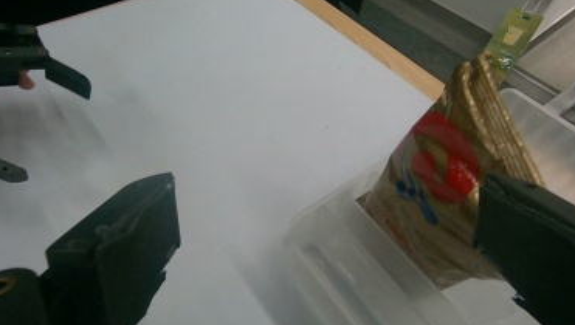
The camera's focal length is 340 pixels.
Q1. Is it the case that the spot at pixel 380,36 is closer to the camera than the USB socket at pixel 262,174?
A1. I can't find the USB socket in this picture.

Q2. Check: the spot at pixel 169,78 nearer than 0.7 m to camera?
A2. Yes.

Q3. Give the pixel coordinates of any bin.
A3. 341,254

